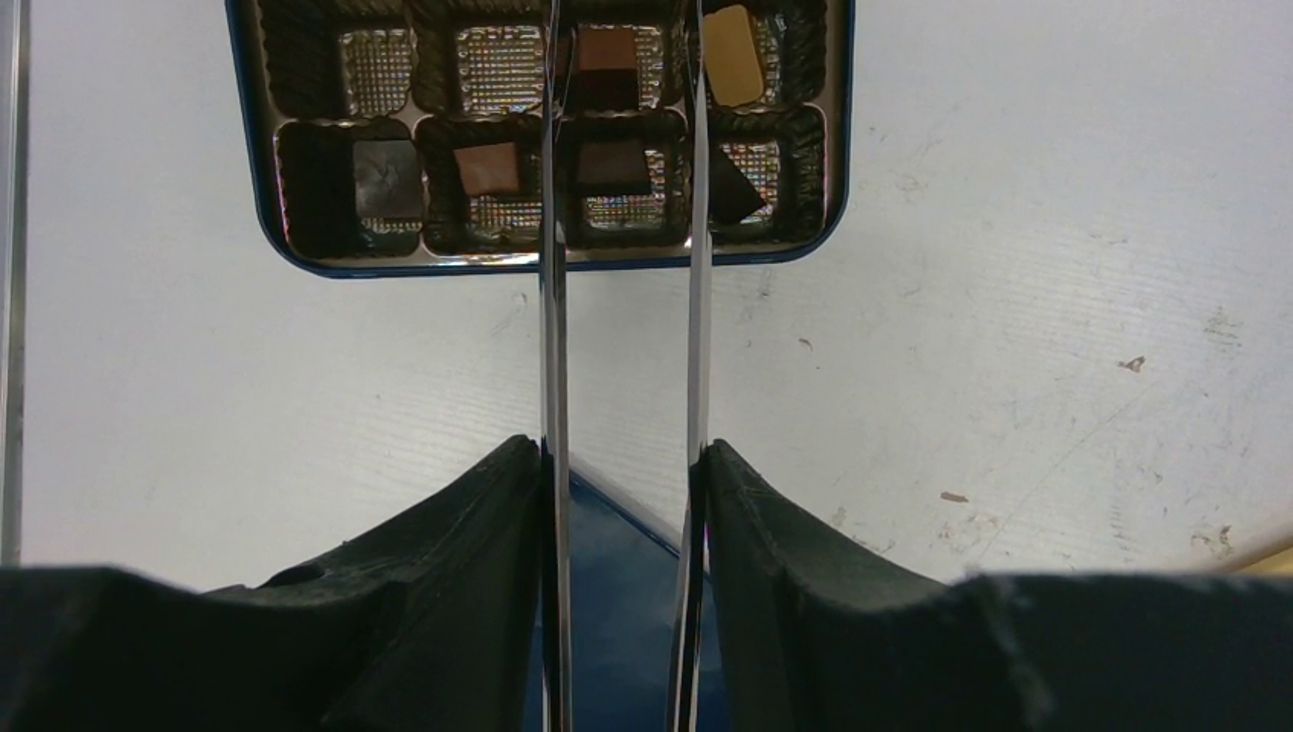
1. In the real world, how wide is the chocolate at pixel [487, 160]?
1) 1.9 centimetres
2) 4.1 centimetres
1)
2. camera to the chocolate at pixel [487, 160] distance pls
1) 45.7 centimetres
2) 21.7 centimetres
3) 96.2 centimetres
2)
